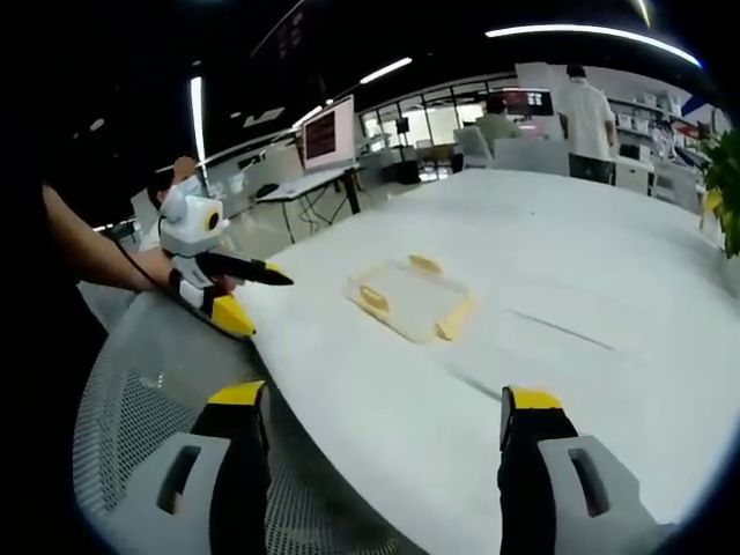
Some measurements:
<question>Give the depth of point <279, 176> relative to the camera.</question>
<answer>Roughly 463.7 centimeters</answer>
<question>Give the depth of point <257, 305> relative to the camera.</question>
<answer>Roughly 41.4 centimeters</answer>
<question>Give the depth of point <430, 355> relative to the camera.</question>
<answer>Roughly 24.0 centimeters</answer>
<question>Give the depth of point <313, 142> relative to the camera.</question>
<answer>Roughly 82.0 centimeters</answer>
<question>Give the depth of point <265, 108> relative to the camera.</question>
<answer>Roughly 377.8 centimeters</answer>
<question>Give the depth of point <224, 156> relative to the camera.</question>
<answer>Roughly 420.5 centimeters</answer>
